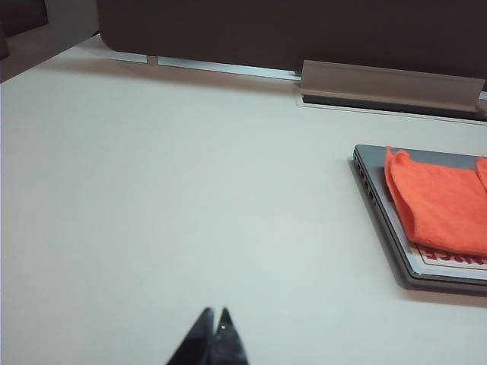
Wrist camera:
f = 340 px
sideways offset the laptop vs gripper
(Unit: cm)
right by 15.3

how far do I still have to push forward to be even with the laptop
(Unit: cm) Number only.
15.2

